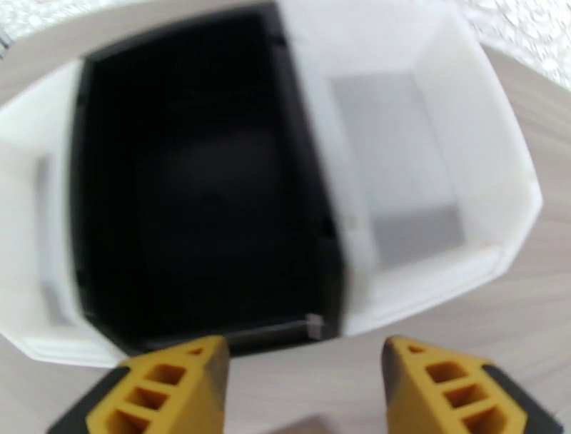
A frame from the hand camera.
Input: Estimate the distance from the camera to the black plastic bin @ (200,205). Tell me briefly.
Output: Roughly 18.7 centimeters.
